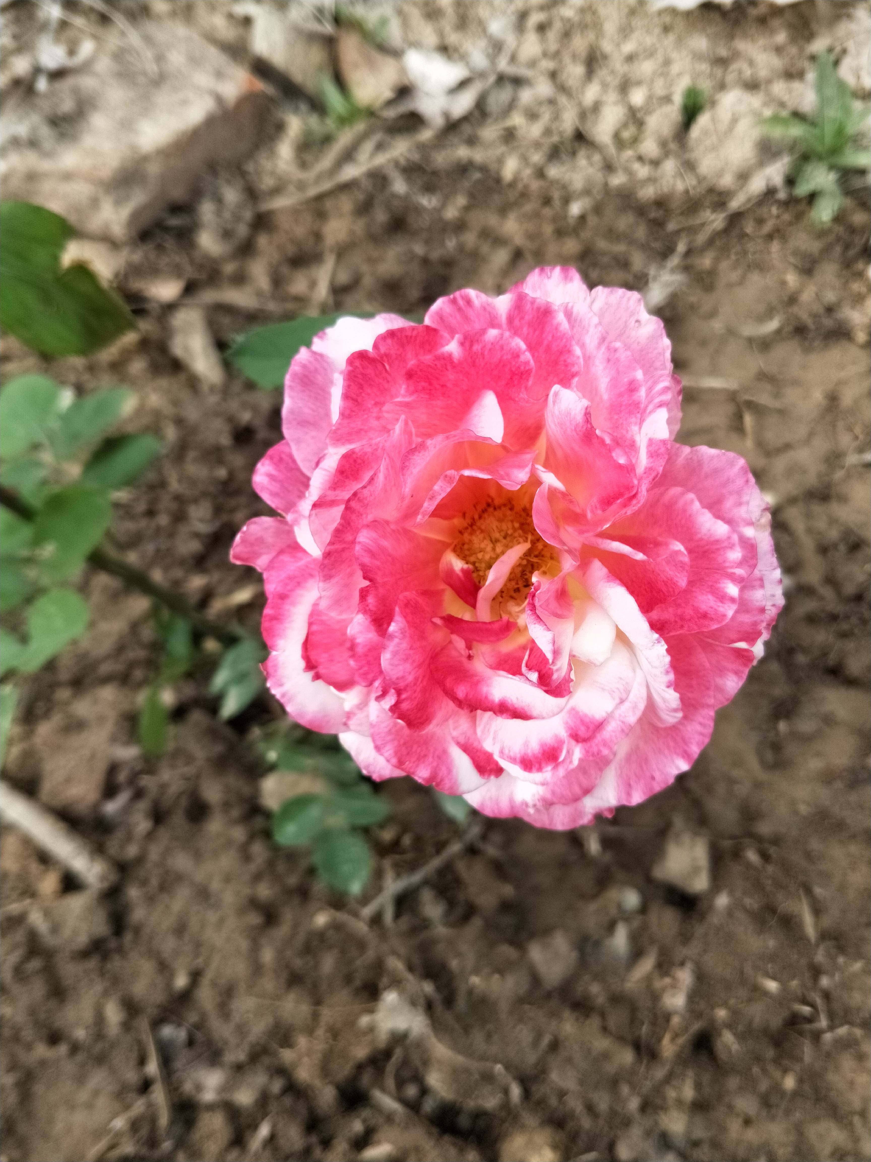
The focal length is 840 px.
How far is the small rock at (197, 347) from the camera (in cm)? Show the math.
Opposite edges: (178, 306), (208, 388)
True size ~ 4.6 cm
Size in pixels = sqrt((208 - 178)**2 + (388 - 306)**2) = 87 px
Depth = focal length * true size / size in pixels = 840 * 4.6 / 87 = 44.4 cm
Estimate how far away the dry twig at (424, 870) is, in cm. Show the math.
Opposite edges: (361, 918), (485, 820)
True size ~ 7.0 cm
Size in pixels = sqrt((485 - 361)**2 + (918 - 820)**2) = 158 px
Depth = focal length * true size / size in pixels = 840 * 7.0 / 158 = 37.2 cm
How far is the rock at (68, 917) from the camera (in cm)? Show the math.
Opposite edges: (36, 936), (107, 910)
True size ~ 3.0 cm
Size in pixels = sqrt((107 - 36)**2 + (936 - 910)**2) = 76 px
Depth = focal length * true size / size in pixels = 840 * 3.0 / 76 = 33.2 cm
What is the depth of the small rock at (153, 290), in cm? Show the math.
Opposite edges: (127, 288), (184, 288)
True size ~ 3.1 cm
Size in pixels = 184 - 127 = 57 px
Depth = focal length * true size / size in pixels = 840 * 3.1 / 57 = 45.7 cm
